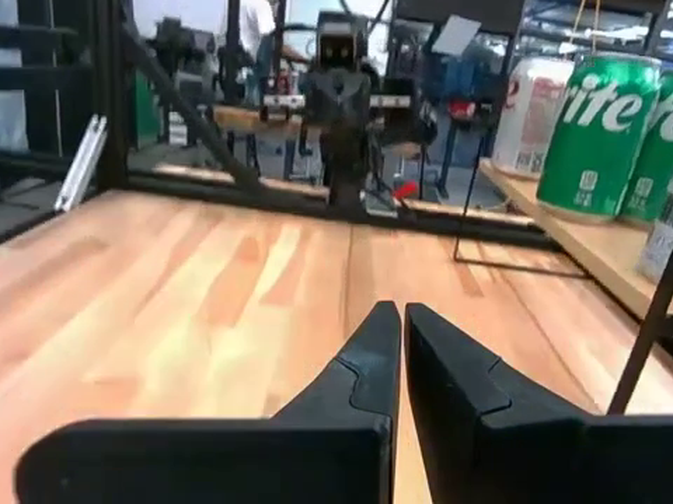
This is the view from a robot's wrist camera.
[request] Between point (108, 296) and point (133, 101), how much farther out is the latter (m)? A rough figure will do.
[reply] 0.31
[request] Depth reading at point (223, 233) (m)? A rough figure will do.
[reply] 0.61
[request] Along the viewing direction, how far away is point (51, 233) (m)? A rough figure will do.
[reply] 0.54
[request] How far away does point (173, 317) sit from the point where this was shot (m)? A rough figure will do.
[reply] 0.41
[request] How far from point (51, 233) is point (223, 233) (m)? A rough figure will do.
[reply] 0.19
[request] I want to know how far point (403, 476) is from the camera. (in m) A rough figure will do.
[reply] 0.28
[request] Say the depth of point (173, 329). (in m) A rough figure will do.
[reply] 0.39
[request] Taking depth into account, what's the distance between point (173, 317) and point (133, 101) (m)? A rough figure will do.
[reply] 0.48
